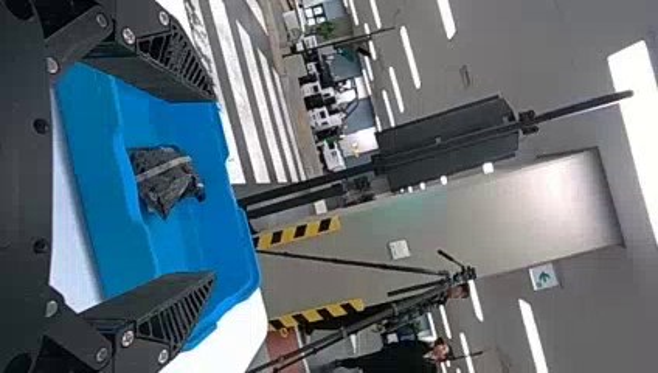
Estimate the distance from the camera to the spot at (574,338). The spot at (574,338) is at a depth of 10.9ft.
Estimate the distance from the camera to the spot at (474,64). The spot at (474,64) is at a depth of 13.4ft.
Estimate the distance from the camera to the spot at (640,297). The spot at (640,297) is at a depth of 7.7ft.
